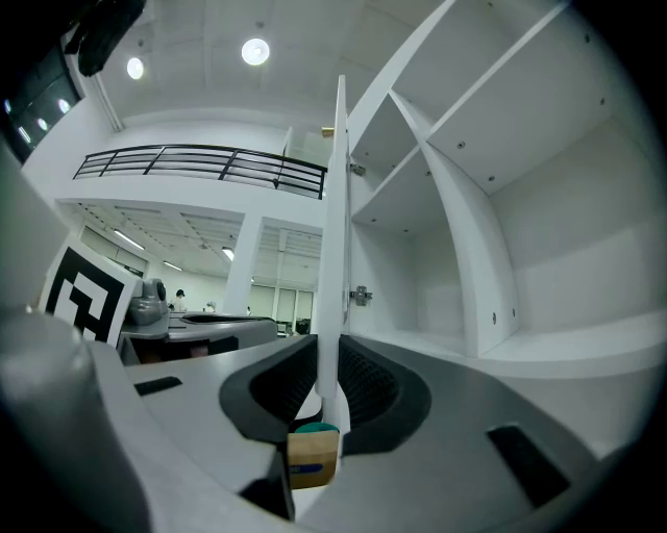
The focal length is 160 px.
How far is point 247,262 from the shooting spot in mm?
1587

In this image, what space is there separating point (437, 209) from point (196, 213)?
2.55 metres

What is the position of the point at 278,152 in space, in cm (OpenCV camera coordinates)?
(-94.6, -203.9, 250.4)

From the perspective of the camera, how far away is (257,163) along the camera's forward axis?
2122 millimetres

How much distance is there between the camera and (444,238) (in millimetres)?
392

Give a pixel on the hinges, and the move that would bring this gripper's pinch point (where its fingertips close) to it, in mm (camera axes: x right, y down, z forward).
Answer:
(360, 297), offset (83, 35, 286)

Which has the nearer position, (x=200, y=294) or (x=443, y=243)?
(x=443, y=243)

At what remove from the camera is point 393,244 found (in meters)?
0.48

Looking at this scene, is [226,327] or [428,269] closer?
[226,327]

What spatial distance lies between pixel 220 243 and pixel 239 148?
75.10 inches

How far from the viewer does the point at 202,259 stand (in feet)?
11.75

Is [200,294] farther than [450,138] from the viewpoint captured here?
Yes

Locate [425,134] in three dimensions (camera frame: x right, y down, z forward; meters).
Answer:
(0.157, -0.211, 0.194)

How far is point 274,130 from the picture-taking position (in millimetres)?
2587

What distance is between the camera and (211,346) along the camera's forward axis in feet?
0.29

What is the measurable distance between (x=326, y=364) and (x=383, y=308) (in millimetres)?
342

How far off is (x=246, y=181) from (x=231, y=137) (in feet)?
4.33

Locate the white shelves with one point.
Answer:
(542, 344)

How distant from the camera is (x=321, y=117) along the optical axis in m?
2.49
